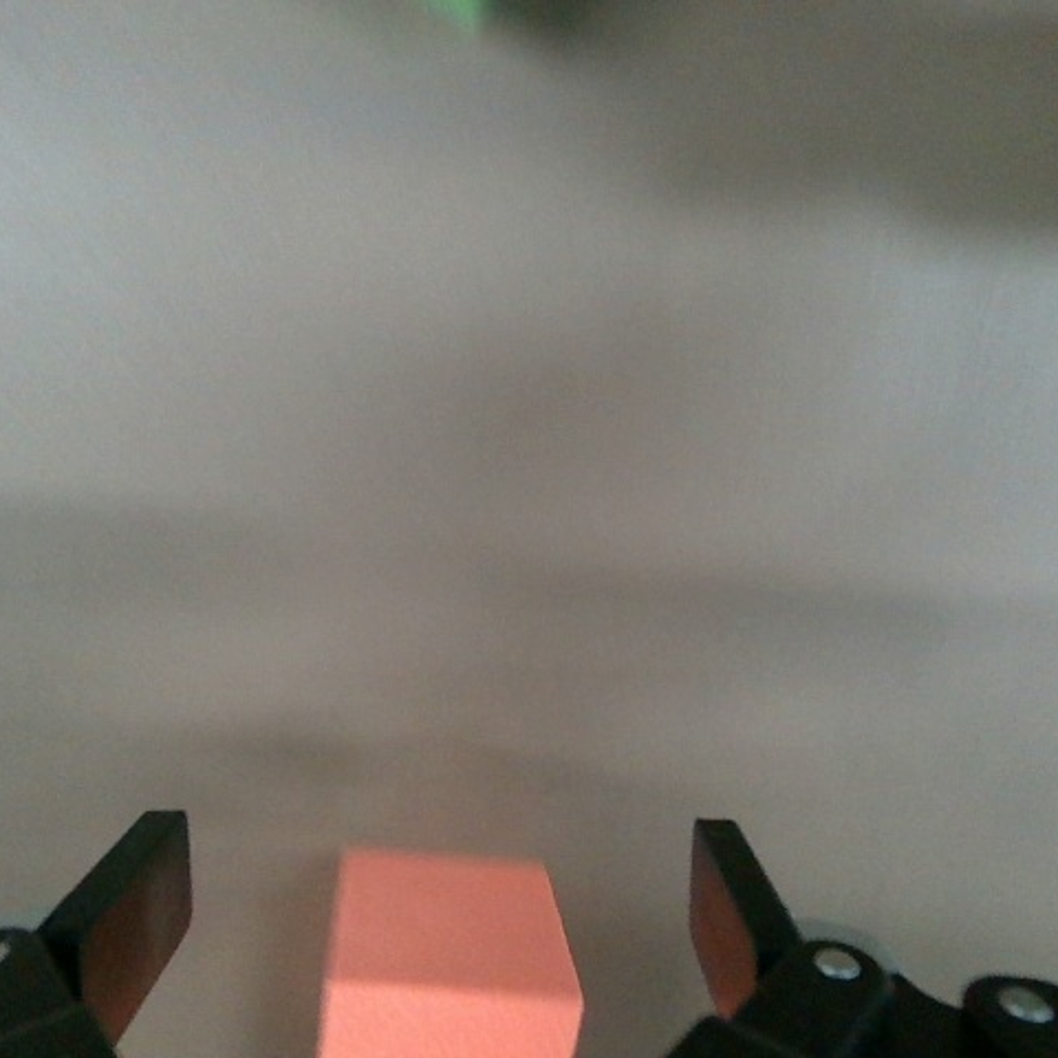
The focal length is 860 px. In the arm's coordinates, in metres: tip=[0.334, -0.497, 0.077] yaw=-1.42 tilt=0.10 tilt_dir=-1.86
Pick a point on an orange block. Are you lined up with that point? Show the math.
Orange block: pixel (444, 951)
Where the gripper would land: (434, 722)
Offset right in the picture ≈ -0.001 m
Offset up in the picture ≈ -0.038 m
Picture right, in the arm's axes = (cos(yaw), sin(yaw)) = (cos(-1.42), sin(-1.42)) = (0.150, -0.989)
Picture up, in the arm's axes = (-sin(yaw), cos(yaw)) = (0.989, 0.150)
Move = offset right · picture right + offset up · picture up = -0.001 · (0.150, -0.989) + (-0.038) · (0.989, 0.150) = (-0.038, -0.005) m
Goal = tip + move = (0.334, -0.497) + (-0.038, -0.005) = (0.296, -0.502) m
Length of the move = √((-0.038)² + (-0.005)²) = 0.038 m
Lined up (within 0.02 m)? 0.038 ≥ 0.02, so no
